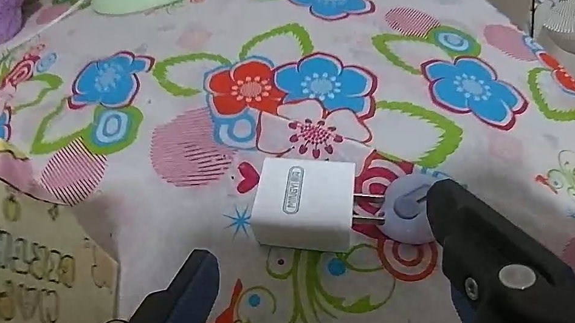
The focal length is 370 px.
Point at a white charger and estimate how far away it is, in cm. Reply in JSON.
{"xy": [306, 199], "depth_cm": 16.8}
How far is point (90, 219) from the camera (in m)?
0.179
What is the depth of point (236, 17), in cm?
32.2
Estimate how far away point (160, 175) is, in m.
0.202
